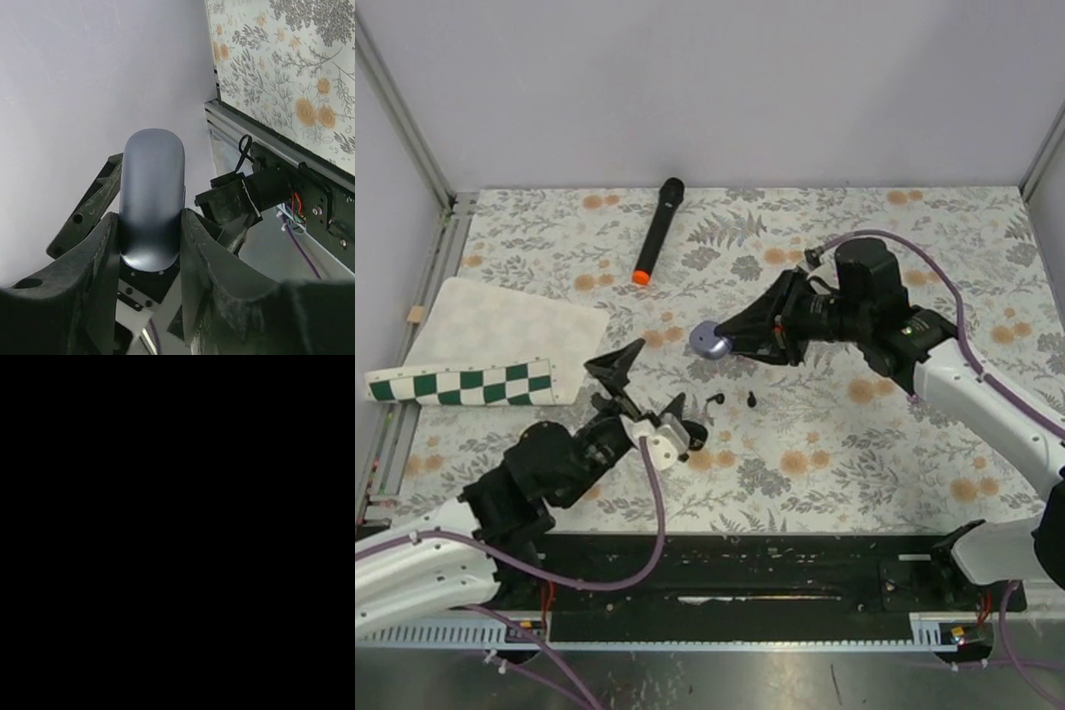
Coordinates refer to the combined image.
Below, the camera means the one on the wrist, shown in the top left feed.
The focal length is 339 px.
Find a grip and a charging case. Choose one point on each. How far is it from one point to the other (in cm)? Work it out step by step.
Grip: at (150, 236), depth ≈ 13.6 cm
Charging case: at (152, 194), depth ≈ 13.6 cm
Offset in the image plane ≈ 1.7 cm
Depth offset = 13.6 - 13.6 = 0.0 cm
Distance = √(offset in the image plane² + depth offset²) = √(1.7² + 0.0²) = 1.7 cm
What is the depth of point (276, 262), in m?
0.73
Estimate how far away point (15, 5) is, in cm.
60.0
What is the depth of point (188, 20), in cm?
70.1
